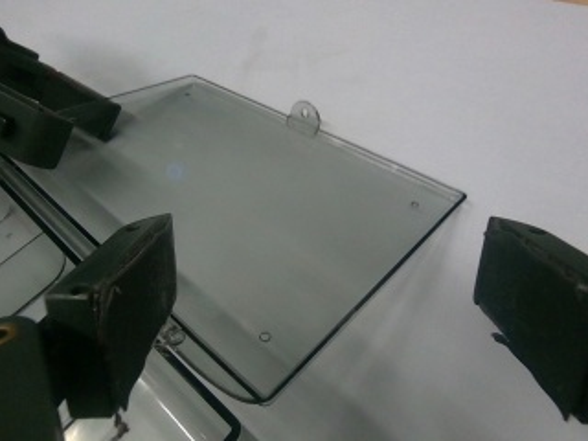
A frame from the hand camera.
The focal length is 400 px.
The spot at (278, 43) sits 10.9 inches from the camera.
The spot at (151, 410) and the spot at (307, 373) are 2.2 inches apart.
The offset in depth of the spot at (135, 68) relative to the spot at (151, 410) is 5.8 inches.
The distance between the lens and the spot at (364, 272) is 6.3 inches.
The camera is separated from the spot at (243, 219) by 7.2 inches.
A string stretched from the spot at (135, 68) to the spot at (364, 272) would measure 8.9 inches.
From where the picture was taken, the spot at (248, 258) is about 6.7 inches away.
From where the picture was taken, the spot at (307, 373) is about 5.4 inches away.
